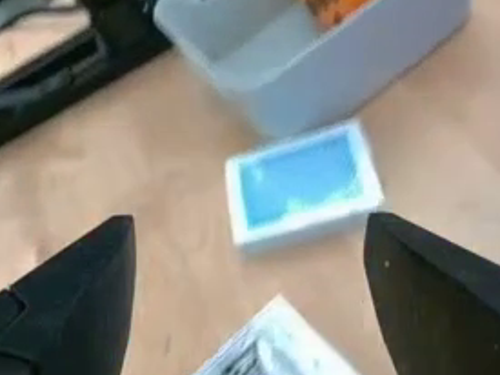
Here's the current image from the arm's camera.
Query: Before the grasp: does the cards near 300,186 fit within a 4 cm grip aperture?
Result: no
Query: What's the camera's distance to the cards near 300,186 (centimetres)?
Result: 36.0
